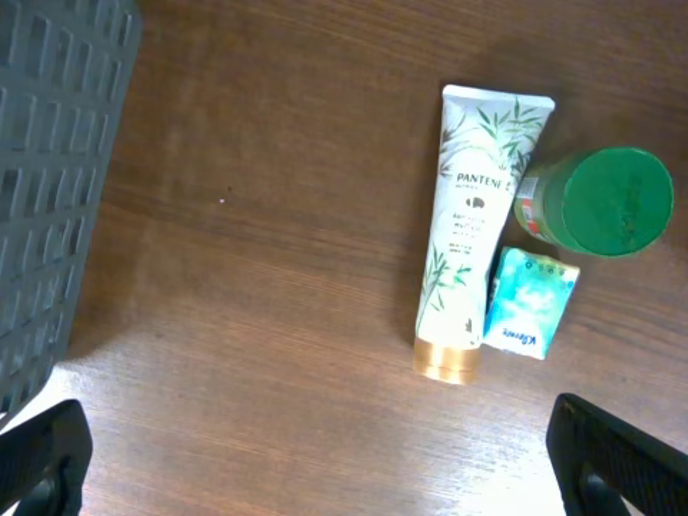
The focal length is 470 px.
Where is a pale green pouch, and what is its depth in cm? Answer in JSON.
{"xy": [536, 280], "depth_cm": 33.5}
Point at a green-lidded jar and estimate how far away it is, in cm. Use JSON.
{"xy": [594, 205], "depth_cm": 27.4}
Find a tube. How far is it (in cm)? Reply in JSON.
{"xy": [495, 121], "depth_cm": 32.6}
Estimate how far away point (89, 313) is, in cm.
38.7
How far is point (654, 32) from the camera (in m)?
0.33
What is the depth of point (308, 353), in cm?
38.4
